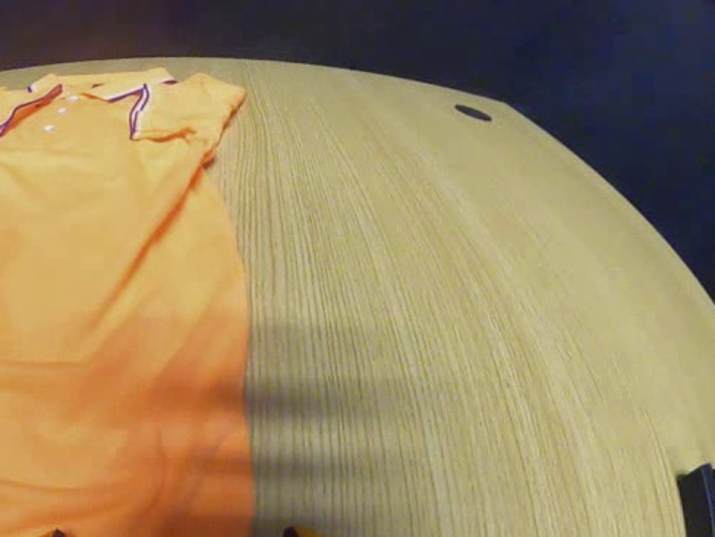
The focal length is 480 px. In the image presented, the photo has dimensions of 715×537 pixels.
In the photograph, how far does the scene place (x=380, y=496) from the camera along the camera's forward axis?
150 millimetres

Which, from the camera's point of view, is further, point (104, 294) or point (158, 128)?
point (158, 128)

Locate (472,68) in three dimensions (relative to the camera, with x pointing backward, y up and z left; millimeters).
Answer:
(-716, 373, -224)

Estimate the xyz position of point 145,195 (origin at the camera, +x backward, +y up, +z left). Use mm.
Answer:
(-261, 53, 122)

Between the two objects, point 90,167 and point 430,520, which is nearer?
point 430,520

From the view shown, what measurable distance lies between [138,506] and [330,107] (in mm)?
470

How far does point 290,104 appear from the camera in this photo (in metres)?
0.477

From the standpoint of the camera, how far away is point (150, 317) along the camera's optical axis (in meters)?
0.185

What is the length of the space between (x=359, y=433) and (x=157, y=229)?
6.20 inches

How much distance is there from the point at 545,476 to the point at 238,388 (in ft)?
0.461

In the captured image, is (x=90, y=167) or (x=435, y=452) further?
(x=90, y=167)

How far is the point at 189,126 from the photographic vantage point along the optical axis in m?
0.354

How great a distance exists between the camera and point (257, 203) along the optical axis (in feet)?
0.938

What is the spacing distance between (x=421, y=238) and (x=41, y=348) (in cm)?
22.5

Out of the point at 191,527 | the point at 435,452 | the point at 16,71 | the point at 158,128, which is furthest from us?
the point at 16,71

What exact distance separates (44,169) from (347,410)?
0.881ft

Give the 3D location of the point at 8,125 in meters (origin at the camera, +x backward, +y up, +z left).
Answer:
(-0.319, 0.163, 0.285)

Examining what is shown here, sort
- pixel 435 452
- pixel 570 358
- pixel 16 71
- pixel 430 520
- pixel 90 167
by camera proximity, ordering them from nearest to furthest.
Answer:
pixel 430 520 → pixel 435 452 → pixel 570 358 → pixel 90 167 → pixel 16 71

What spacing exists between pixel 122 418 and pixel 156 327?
51 millimetres

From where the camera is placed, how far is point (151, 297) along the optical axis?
19.5 cm

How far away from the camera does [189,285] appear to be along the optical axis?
0.207 metres

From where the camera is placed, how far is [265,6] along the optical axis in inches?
23.25

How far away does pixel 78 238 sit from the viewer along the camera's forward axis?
0.216 metres
